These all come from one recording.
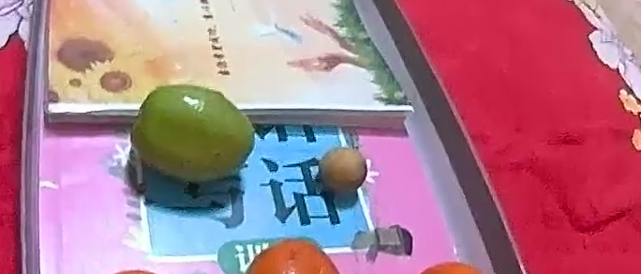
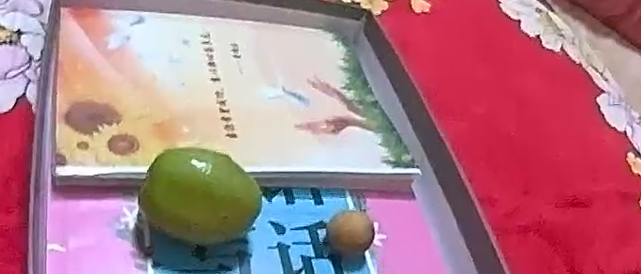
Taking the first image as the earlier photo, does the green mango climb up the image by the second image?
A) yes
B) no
B

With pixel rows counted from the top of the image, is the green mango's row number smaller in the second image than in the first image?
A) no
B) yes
A

